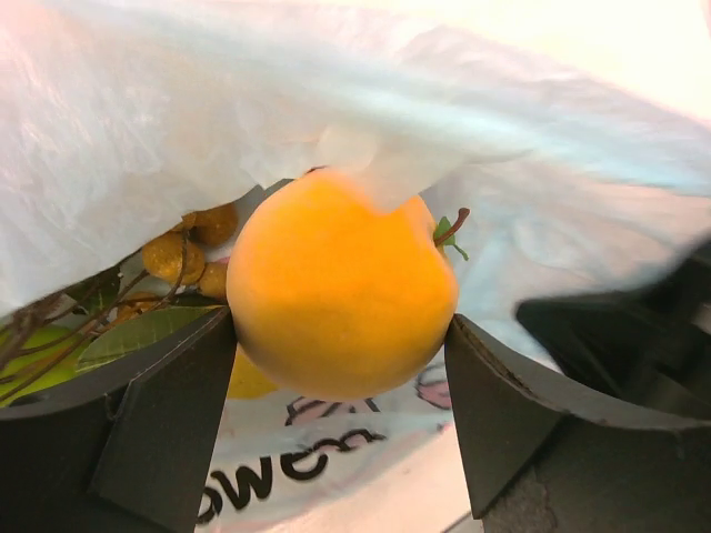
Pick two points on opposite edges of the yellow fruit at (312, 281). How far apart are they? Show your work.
Actual size ≈ 7.3 cm
Endpoints: (232, 256), (448, 323)
Size in the image = √((448 − 232)² + (323 − 256)²) = 226 px
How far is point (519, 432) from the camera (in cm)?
8.0
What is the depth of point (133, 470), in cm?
8.2
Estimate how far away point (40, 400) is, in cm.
7.4
